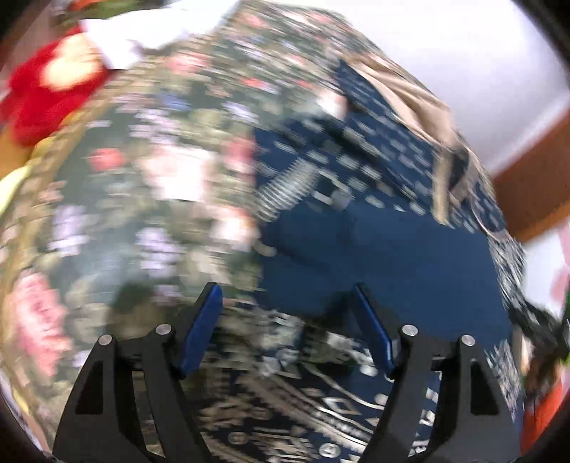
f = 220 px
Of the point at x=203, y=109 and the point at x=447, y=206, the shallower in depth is the point at x=203, y=109.
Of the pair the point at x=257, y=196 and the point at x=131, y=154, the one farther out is the point at x=257, y=196.
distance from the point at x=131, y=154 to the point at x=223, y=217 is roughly 8.3 centimeters
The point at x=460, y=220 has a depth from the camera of 21.9 centimeters.
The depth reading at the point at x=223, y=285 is 13.5 centimeters.
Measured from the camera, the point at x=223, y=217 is 15.4 centimeters away.
